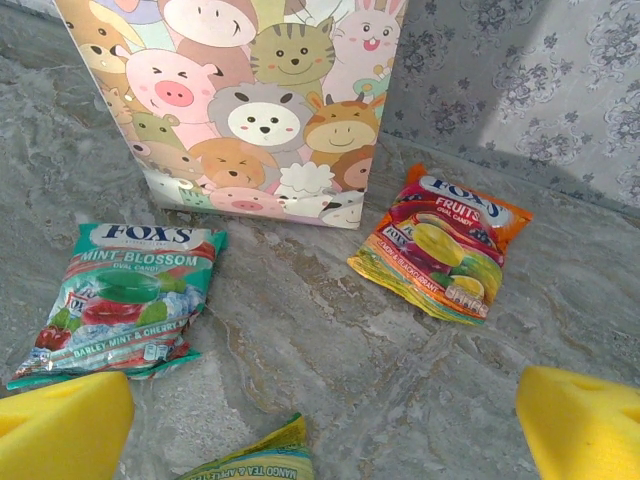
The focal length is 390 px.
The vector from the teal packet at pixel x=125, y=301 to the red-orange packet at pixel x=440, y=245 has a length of 10.7 in.
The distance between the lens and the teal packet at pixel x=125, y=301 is 12.0 in.
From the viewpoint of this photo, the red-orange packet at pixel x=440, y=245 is 14.2 in away.
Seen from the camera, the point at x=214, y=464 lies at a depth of 10.3 in.
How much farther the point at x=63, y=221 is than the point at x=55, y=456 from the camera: 12.4 in.
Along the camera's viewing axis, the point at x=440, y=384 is 12.8 in out.
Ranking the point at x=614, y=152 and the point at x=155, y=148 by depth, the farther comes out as the point at x=614, y=152.
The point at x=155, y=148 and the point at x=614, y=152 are 18.2 in apart.
